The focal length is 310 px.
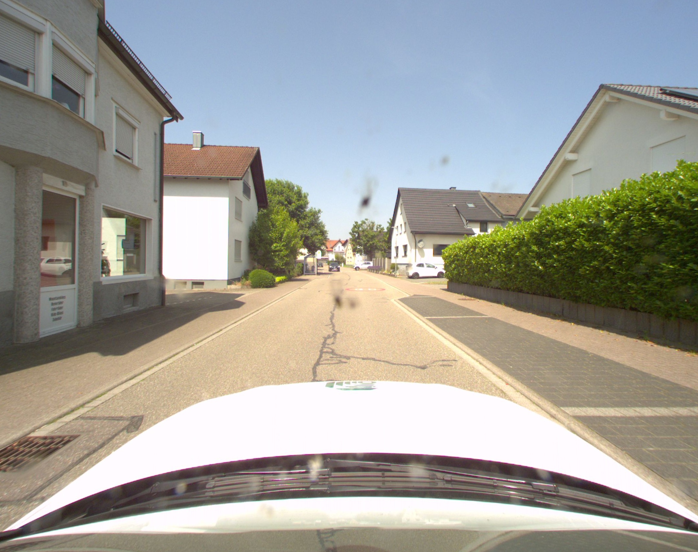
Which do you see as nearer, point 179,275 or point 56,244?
point 56,244

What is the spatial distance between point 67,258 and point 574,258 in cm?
1136

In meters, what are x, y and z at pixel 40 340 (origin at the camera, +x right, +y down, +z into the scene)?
(-5.50, 1.13, 5.60)

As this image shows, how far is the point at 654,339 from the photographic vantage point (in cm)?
611

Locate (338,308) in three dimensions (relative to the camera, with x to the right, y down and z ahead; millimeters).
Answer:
(-370, 1079, 10751)

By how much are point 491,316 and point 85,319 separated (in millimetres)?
9884

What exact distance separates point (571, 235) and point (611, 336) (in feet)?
7.85

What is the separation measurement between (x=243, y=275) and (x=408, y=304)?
1393 cm

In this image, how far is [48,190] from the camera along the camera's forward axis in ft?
19.1

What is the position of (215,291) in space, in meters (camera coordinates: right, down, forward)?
(-7.51, 0.82, 17.55)

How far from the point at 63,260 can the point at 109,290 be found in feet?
4.50

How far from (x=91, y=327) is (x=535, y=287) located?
11468mm

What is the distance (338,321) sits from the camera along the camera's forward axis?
8427 mm

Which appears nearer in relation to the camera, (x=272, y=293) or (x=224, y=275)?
(x=272, y=293)

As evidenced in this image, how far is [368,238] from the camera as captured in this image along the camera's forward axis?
210 ft

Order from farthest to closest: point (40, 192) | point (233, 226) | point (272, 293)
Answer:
point (233, 226) → point (272, 293) → point (40, 192)

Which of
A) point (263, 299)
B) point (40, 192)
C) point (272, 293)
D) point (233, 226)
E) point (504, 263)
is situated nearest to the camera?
point (40, 192)

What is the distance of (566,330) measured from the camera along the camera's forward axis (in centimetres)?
688

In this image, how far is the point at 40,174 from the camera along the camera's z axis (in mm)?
5444

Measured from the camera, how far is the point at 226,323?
7.99 meters

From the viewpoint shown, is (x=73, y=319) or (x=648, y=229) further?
(x=73, y=319)

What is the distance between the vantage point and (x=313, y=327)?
7.65 metres

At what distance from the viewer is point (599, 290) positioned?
7087 millimetres
